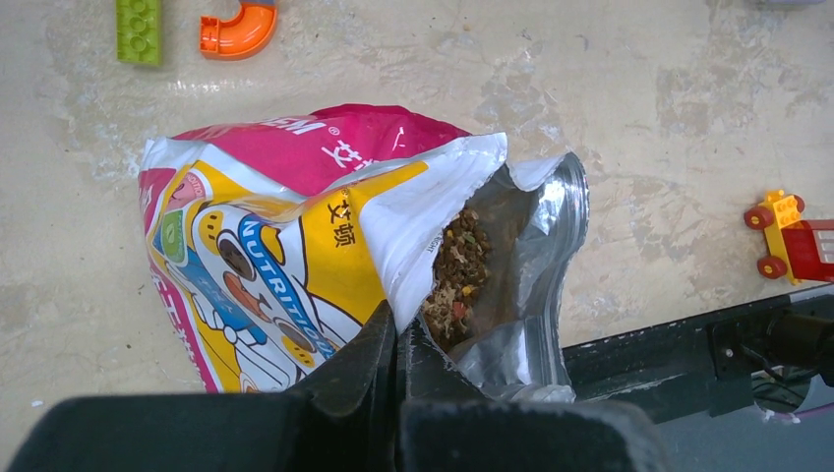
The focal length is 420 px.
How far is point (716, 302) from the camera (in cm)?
51.4
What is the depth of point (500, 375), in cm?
22.6
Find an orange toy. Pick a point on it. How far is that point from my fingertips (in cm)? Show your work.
Where the fingertips would meet: pixel (400, 309), depth ≈ 14.8 cm
Orange toy: pixel (235, 38), depth ≈ 38.3 cm
Ahead = object depth - fingertip depth = 38.3 - 14.8 = 23.5 cm
Right of the fingertips ≈ -16.4 cm
Down from the fingertips ≈ -20.8 cm
Straight-line distance = √(ahead² + right² + down²) = √(23.5² + (-16.4)² + (-20.8)²) = 35.4 cm
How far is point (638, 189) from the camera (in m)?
0.49
